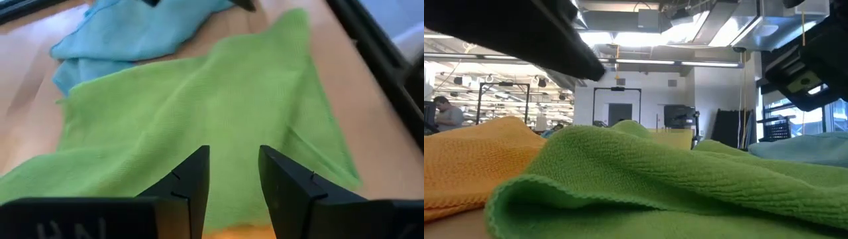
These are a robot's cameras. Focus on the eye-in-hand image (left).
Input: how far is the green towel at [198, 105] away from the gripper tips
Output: around 12.0 cm
